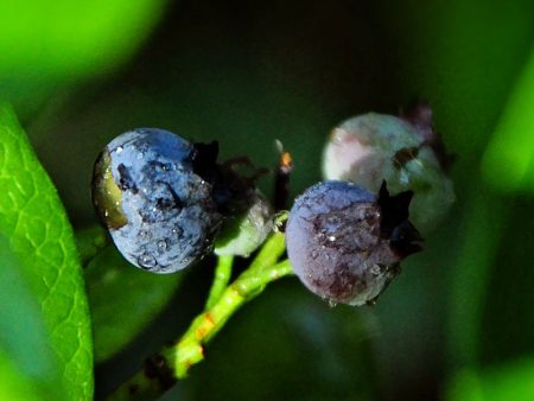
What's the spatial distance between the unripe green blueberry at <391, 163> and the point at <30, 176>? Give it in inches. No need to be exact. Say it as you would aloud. one inch
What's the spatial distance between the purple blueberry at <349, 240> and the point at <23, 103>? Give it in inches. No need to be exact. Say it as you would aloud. one inch
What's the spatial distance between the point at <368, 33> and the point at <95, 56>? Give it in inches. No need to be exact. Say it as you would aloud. two inches
